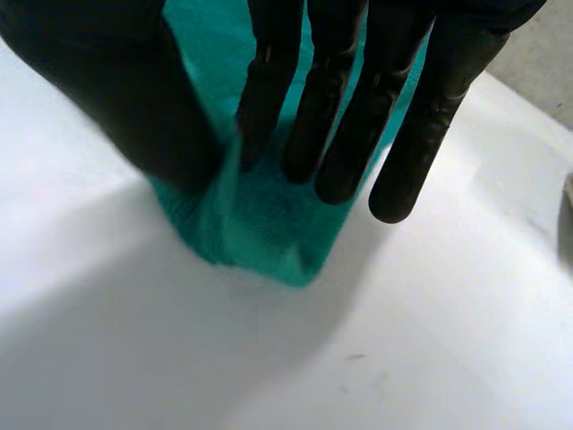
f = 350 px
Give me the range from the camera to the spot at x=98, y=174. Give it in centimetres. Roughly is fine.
13 cm, roughly.
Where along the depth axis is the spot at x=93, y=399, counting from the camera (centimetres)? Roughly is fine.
The spot at x=93, y=399 sits about 9 cm away.
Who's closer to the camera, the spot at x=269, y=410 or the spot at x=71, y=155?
Closer: the spot at x=269, y=410
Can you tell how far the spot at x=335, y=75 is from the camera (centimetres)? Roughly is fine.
I'd say 13 cm.
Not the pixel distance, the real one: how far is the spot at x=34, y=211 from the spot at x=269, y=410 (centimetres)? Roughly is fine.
Best guess: 10 cm.
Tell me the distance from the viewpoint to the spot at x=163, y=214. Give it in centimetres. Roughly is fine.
Its depth is about 13 cm.
